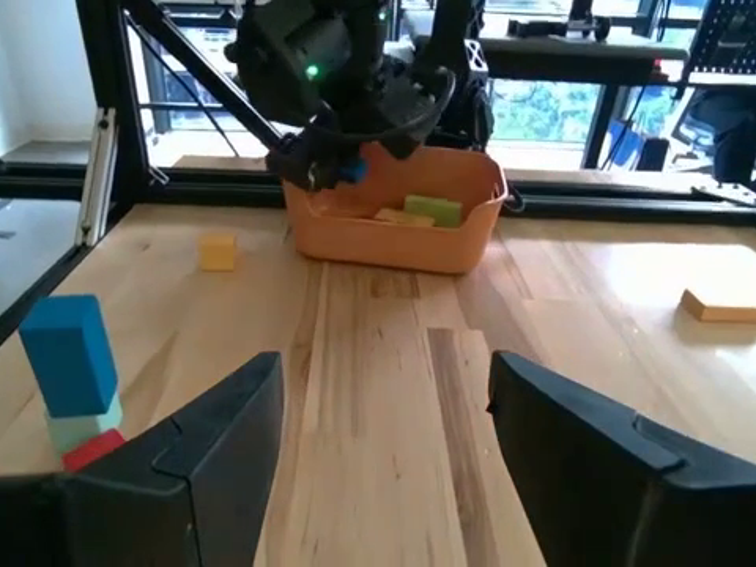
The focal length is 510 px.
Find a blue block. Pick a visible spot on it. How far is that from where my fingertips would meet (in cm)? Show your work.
Where the fingertips would meet: pixel (393, 371), depth ~ 10.9 cm
Blue block: pixel (62, 331), depth ~ 24.7 cm
Forward = object depth - fingertip depth = 24.7 - 10.9 = 13.8 cm
Right of the fingertips ~ -14.7 cm
Down from the fingertips ~ 0.5 cm
Straight-line distance = sqrt(forward**2 + right**2 + down**2) = sqrt(13.8**2 + (-14.7)**2 + 0.5**2) = 20.2 cm
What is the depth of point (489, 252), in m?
0.52
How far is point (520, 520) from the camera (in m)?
0.27
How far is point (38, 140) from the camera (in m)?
3.48
